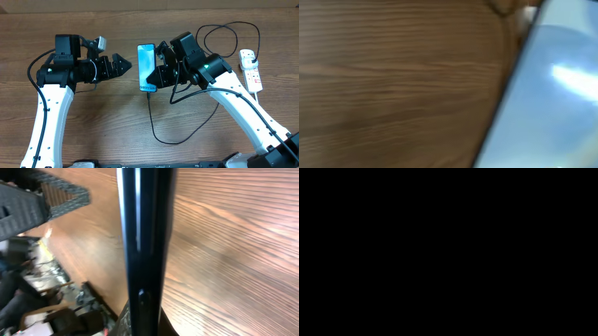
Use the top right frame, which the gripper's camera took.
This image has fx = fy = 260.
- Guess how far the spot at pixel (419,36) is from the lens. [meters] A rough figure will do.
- Looks like 0.41 m.
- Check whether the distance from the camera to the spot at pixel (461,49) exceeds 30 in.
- no
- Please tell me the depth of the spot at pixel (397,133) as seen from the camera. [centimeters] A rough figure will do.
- The camera is 38 cm from the spot at pixel (397,133).
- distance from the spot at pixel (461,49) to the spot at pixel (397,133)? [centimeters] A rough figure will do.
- Estimated: 20 cm.
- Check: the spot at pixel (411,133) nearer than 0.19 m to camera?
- no
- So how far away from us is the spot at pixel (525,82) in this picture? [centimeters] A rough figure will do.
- 14 cm, roughly.
